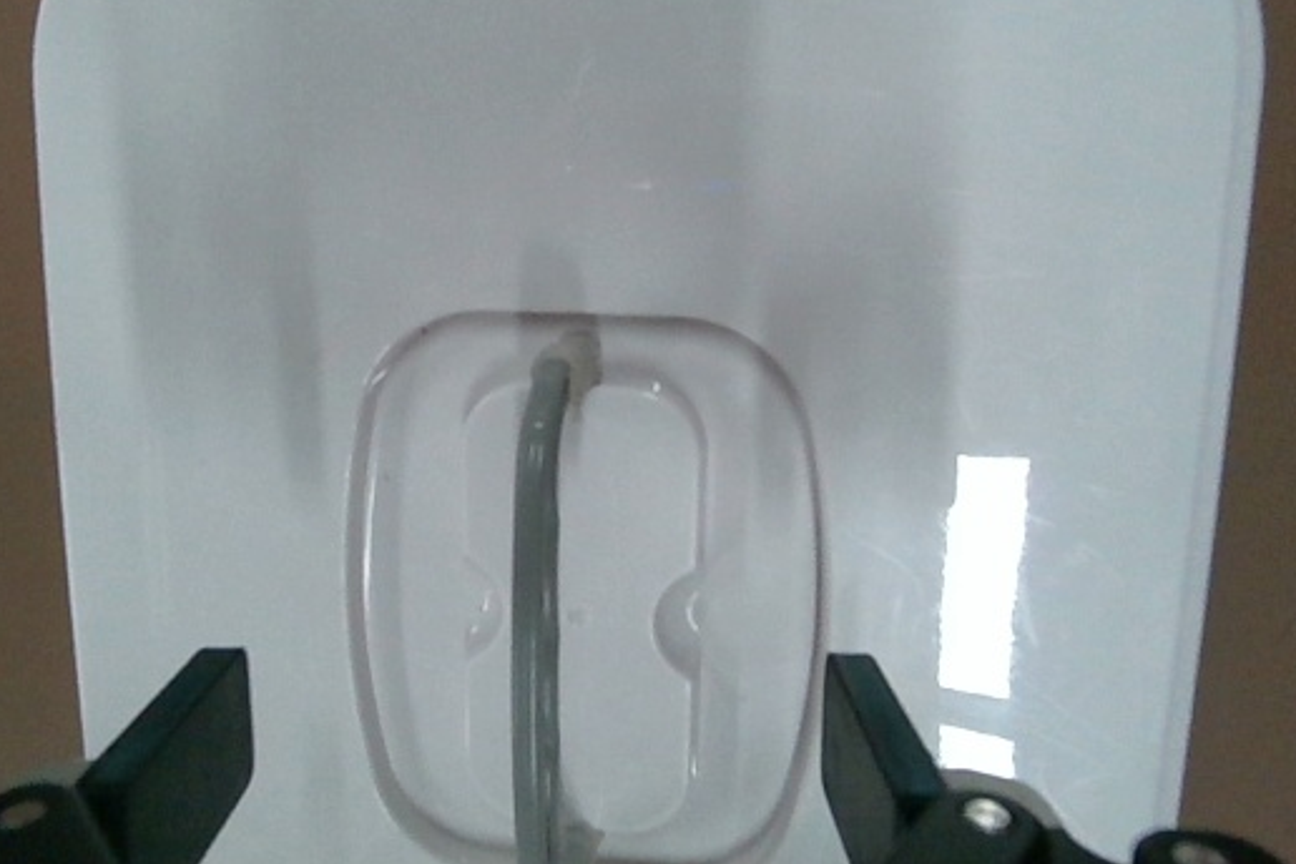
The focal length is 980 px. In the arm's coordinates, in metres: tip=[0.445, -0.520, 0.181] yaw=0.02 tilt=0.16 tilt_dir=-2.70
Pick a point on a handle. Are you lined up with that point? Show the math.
Handle: pixel (541, 606)
Where the gripper would land: (546, 680)
Offset right in the picture ≈ -0.001 m
Offset up in the picture ≈ 0.013 m
Picture right, in the arm's axes = (cos(yaw), sin(yaw)) = (cos(0.02), sin(0.02)) = (1.000, 0.020)
Picture up, in the arm's axes = (-sin(yaw), cos(yaw)) = (-0.020, 1.000)
Move = offset right * picture right + offset up * picture up = -0.001 * (1.000, 0.020) + 0.013 * (-0.020, 1.000) = (-0.001, 0.013) m
New position = tip + move = (0.445, -0.520) + (-0.001, 0.013) = (0.444, -0.507) m
Distance to move = sqrt((-0.001)^2 + 0.013^2) = 0.013 m
Lined up (within 0.02 m)? 0.013 < 0.02, so yes
